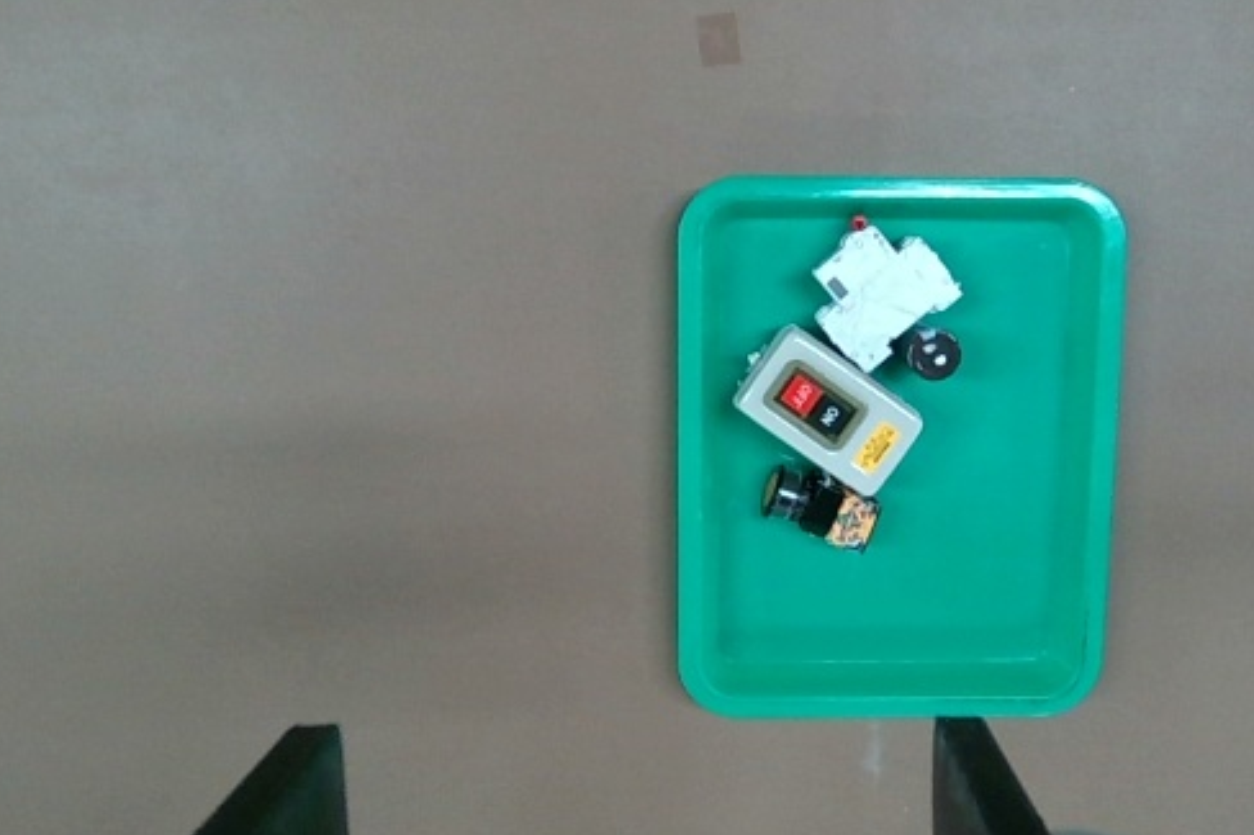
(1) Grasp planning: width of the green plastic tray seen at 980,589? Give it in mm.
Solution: 262 millimeters
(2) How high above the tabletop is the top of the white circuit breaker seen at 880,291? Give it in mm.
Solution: 35 millimeters
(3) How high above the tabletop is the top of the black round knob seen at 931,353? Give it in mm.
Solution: 46 millimeters
